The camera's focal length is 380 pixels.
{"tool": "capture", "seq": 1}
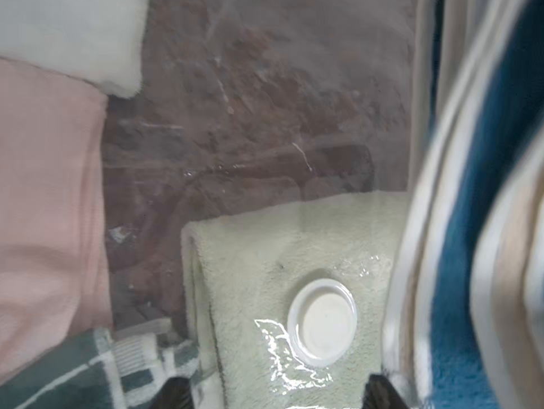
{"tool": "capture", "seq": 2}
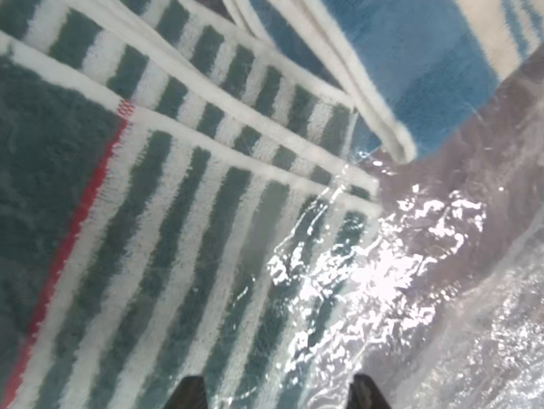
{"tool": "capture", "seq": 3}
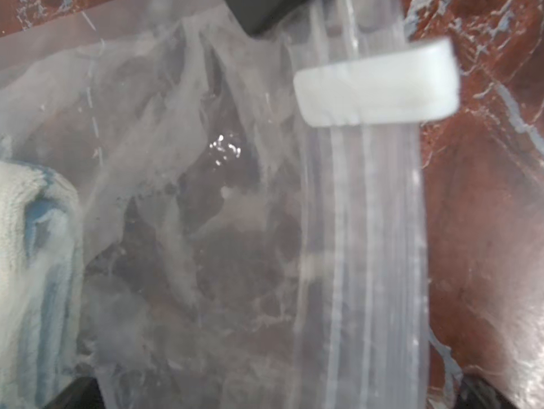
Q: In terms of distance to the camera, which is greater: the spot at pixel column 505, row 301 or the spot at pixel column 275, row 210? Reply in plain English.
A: The spot at pixel column 275, row 210, I'd say.
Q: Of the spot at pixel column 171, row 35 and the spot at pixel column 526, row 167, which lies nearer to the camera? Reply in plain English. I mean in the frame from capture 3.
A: The spot at pixel column 526, row 167 is closer to the camera.
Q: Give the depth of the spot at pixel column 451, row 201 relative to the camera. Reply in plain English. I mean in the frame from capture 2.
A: About 202 millimetres from the camera.
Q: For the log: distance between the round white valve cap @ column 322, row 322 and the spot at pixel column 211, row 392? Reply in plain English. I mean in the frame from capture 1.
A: Just about 88 millimetres.
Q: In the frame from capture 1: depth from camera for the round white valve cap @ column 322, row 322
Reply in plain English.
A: The camera is 280 millimetres from the round white valve cap @ column 322, row 322.
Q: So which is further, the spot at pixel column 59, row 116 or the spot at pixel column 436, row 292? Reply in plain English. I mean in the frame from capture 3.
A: The spot at pixel column 59, row 116 is further away.
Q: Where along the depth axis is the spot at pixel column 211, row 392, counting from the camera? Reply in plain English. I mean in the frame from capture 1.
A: About 244 millimetres from the camera.
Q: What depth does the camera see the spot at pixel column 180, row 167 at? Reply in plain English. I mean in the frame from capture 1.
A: Close to 271 millimetres.
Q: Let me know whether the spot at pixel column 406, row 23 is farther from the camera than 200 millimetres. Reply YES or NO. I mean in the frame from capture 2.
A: NO
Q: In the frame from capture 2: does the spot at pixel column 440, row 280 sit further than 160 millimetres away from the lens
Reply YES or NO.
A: YES
